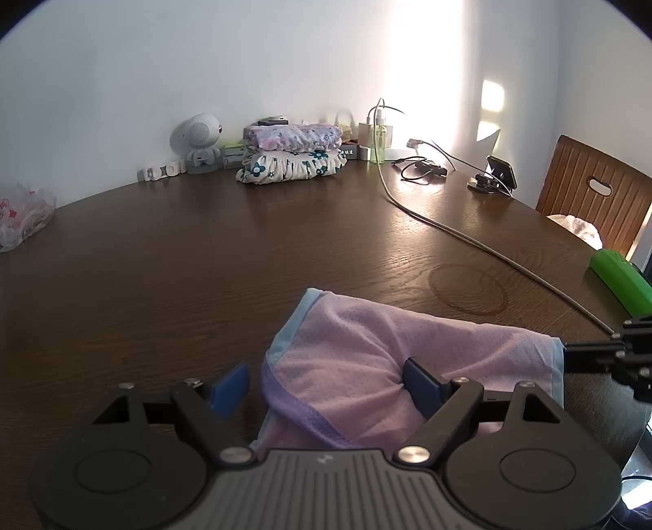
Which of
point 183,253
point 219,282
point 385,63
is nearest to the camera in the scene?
point 219,282

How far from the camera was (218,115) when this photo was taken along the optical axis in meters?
0.574

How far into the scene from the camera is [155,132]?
0.541 metres

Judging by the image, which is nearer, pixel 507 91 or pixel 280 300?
pixel 280 300

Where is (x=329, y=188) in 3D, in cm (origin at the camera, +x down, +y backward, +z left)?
(-16.7, -46.1, -0.5)

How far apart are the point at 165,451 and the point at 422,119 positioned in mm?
909

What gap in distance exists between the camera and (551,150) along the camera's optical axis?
91.3 cm

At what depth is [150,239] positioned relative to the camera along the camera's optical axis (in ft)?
1.061

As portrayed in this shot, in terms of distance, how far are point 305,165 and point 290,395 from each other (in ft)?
1.403

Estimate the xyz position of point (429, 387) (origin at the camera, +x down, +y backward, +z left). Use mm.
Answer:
(38, -114, -42)

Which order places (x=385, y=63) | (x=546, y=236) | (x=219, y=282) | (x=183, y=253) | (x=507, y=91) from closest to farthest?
(x=219, y=282)
(x=183, y=253)
(x=546, y=236)
(x=385, y=63)
(x=507, y=91)

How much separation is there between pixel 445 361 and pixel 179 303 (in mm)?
201

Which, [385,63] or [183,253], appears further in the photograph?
[385,63]

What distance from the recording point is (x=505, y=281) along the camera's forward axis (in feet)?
0.866

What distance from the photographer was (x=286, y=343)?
166mm

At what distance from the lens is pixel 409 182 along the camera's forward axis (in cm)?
51.2

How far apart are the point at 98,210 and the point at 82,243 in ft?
0.535

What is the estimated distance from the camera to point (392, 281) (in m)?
0.258

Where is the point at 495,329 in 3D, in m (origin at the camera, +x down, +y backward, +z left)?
(0.020, -0.156, -0.099)

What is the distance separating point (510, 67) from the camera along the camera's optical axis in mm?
663

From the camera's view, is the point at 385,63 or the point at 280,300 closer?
the point at 280,300

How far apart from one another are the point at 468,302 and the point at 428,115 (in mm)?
731

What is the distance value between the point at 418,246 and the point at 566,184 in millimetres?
785
